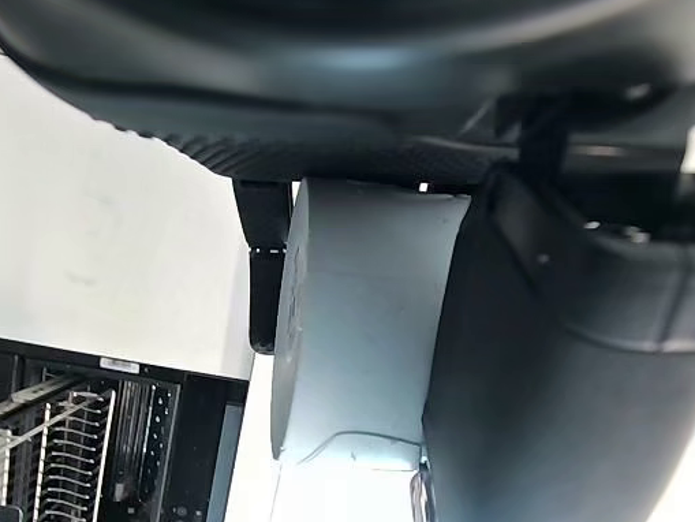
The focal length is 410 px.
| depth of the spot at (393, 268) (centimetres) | 7 |
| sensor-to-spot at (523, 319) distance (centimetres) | 5 |
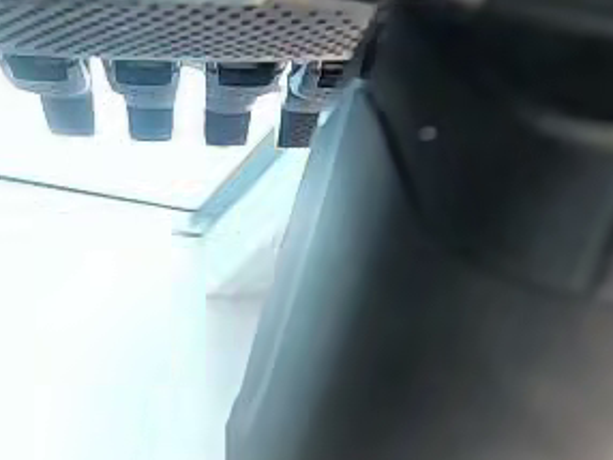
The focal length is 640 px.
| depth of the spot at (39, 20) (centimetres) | 7 |
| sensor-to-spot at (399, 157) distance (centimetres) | 5 |
